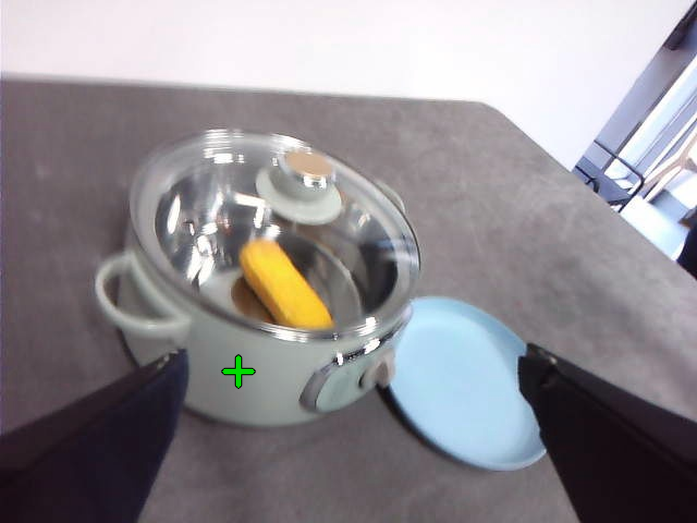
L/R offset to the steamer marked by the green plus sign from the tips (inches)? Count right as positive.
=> -3.3
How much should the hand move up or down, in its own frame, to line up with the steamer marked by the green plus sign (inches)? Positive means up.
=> -4.8
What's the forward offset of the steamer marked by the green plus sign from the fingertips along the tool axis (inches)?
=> 7.2
